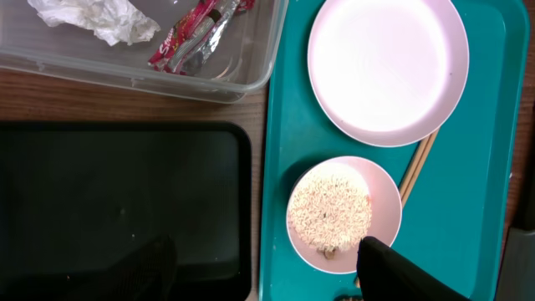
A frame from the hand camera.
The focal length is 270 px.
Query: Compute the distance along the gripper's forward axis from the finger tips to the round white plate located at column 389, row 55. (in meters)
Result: Approximately 0.256m.
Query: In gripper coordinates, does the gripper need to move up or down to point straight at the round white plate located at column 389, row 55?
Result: Move up.
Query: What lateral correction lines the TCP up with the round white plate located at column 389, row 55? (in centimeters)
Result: Estimate: 13.8cm right.
